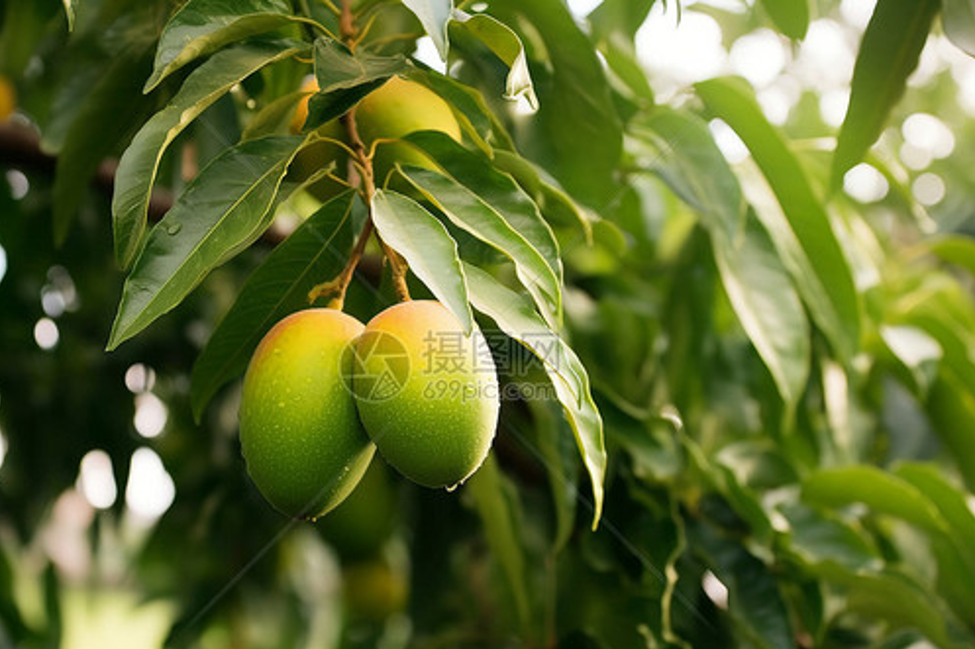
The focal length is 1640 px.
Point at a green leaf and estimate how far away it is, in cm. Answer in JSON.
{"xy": [738, 249], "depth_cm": 94.5}
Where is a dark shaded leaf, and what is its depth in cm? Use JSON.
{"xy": [275, 295], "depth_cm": 75.9}
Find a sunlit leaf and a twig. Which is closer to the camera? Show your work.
Sunlit leaf: pixel (797, 212), depth ≈ 96.6 cm
Twig: pixel (344, 275), depth ≈ 71.4 cm
Comparison: 71.4 < 96.6
Answer: twig
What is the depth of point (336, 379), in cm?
68.1
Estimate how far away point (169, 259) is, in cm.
64.3
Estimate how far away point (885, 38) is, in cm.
82.0
